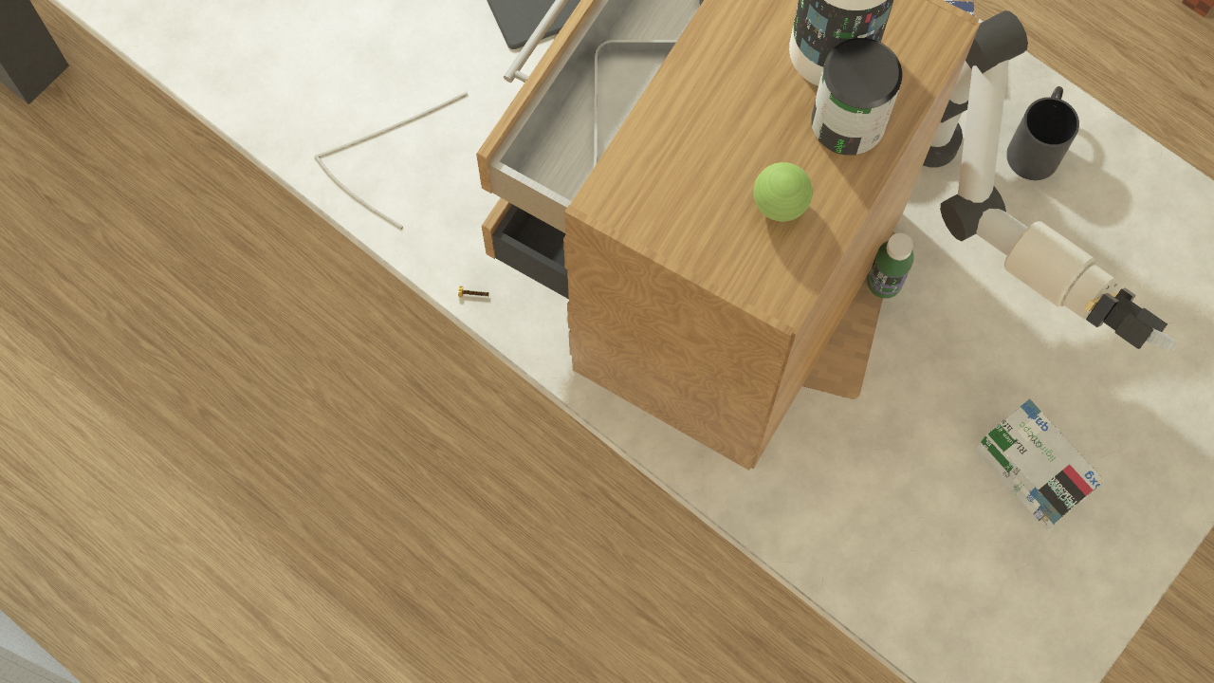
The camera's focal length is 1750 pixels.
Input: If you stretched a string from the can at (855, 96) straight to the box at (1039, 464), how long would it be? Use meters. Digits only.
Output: 0.63
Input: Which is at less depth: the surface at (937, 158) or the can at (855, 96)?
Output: can at (855, 96)
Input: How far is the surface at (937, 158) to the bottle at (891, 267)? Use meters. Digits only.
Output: 0.20
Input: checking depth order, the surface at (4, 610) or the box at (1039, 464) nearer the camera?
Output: box at (1039, 464)
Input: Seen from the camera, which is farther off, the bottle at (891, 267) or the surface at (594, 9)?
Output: bottle at (891, 267)
